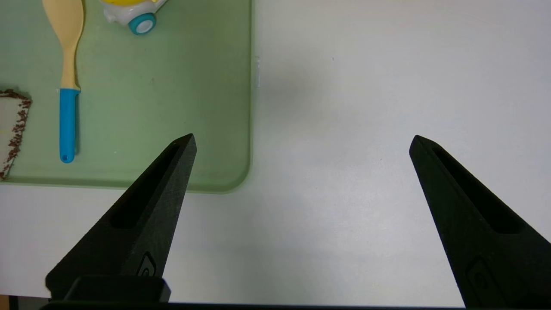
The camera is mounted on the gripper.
[request] Taking depth into account, what's the distance between the surface at (251, 53) and the surface at (288, 119)?
[a] 6 inches
[b] 29 inches
[c] 14 inches
[d] 3 inches
[reply] d
[request] Please compare the surface at (500, 66) and the surface at (26, 142) and say which is nearer to the camera.
[a] the surface at (500, 66)
[b] the surface at (26, 142)
[reply] a
[request] Compute the depth of the surface at (50, 39) in camera coordinates.
[a] 12 inches
[b] 6 inches
[reply] a
